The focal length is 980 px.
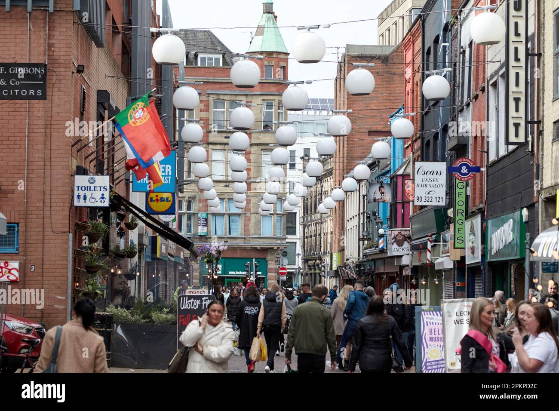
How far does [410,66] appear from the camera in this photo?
47.7 metres

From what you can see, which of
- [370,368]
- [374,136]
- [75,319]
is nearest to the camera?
[75,319]

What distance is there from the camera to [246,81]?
20.9 m

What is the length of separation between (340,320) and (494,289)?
9486mm

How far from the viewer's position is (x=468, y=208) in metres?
33.6

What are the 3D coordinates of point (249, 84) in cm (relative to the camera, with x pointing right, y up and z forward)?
(-64, 260, 2108)

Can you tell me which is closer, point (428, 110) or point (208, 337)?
point (208, 337)

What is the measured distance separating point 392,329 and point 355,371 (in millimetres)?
7896

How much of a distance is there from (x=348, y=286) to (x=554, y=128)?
600cm

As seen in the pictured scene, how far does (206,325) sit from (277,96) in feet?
214

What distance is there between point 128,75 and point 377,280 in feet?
101

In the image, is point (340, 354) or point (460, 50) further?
point (460, 50)

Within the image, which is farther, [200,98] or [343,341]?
[200,98]

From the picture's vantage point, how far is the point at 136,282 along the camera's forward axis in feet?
76.3

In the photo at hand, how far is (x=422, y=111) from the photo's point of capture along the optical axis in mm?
42375

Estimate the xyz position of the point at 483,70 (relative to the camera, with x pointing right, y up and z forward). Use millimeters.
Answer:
(6433, 4241, 30750)

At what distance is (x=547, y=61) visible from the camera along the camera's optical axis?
22.7 meters

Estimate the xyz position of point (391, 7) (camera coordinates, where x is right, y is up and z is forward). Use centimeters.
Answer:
(887, 1565, 7706)

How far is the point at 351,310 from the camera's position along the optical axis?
776 inches

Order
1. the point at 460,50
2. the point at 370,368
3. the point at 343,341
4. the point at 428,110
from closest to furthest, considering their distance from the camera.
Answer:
the point at 370,368
the point at 343,341
the point at 460,50
the point at 428,110

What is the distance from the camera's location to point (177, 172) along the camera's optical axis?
50.9m

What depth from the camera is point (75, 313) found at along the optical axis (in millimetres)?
9945
